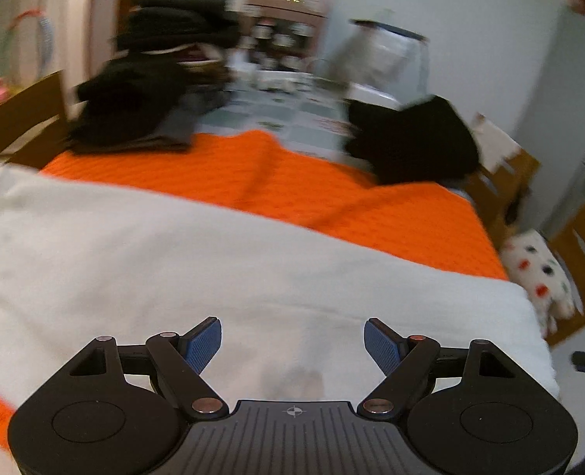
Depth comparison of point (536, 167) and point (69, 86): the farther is point (69, 86).
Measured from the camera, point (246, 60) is 87.0 cm away.
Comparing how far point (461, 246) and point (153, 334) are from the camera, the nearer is point (153, 334).
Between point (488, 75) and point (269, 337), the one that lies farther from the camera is point (488, 75).
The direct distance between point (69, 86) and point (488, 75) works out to 309.0 cm.
